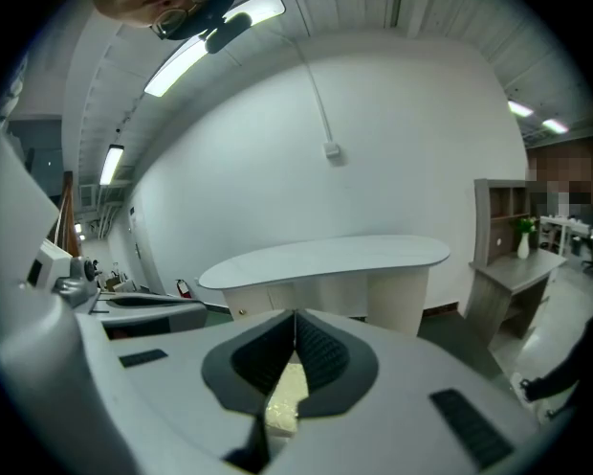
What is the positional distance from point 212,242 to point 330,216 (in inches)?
43.31

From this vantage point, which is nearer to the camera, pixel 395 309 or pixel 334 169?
pixel 395 309

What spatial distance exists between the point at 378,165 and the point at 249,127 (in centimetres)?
96.7

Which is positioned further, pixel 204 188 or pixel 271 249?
pixel 204 188

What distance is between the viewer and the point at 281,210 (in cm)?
100.1

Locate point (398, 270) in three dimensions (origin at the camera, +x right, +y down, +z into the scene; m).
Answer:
(0.319, 0.104, 0.393)

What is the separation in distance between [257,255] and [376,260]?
669 millimetres

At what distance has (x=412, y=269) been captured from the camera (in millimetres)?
374

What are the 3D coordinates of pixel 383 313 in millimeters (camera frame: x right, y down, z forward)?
(386, 340, 546)

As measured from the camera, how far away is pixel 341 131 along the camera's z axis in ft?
2.519

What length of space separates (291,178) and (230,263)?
670mm

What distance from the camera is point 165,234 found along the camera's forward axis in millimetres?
1547

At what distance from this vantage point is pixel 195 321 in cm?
11.3

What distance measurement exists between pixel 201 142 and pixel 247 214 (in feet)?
2.933

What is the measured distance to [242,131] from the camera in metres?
0.950

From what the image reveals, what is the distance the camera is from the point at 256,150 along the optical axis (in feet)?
3.132

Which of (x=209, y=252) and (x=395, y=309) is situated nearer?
(x=395, y=309)

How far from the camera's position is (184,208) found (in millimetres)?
1321

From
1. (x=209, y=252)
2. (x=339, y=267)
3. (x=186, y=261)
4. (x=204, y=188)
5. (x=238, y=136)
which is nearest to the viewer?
(x=339, y=267)

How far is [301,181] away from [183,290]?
1893 mm

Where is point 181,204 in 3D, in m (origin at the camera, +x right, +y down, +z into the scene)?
(-1.269, -0.364, 1.326)

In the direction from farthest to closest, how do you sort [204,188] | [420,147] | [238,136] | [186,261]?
[186,261] > [204,188] > [238,136] > [420,147]

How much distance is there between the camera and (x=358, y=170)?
2.621 feet
